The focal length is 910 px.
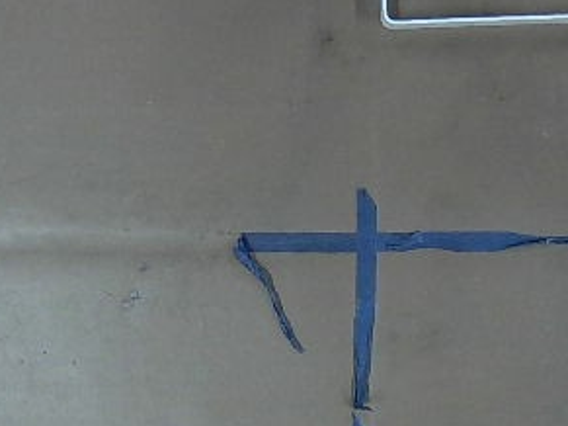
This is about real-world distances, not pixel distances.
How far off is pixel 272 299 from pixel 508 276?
11.9 centimetres

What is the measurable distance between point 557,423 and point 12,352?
280 millimetres

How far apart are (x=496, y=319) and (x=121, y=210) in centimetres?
19.6

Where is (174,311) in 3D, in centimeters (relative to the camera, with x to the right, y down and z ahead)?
(-5.5, 5.0, 45.6)

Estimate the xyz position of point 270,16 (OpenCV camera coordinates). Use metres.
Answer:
(-0.007, -0.095, 0.452)

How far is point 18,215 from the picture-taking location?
0.46 metres

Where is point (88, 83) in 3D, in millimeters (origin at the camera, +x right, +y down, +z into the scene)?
(-96, -63, 453)

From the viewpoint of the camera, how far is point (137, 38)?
0.45 meters

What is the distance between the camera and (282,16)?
1.481 ft

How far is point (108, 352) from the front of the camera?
0.46 metres

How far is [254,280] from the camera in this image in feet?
1.49

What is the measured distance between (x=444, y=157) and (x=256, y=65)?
4.04 inches

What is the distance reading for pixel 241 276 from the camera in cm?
45.5

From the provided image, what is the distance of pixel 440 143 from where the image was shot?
453 mm

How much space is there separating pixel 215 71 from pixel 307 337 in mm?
139

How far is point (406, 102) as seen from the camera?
0.45 metres

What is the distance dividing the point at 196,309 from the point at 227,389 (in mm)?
44

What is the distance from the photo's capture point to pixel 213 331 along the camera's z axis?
1.496ft
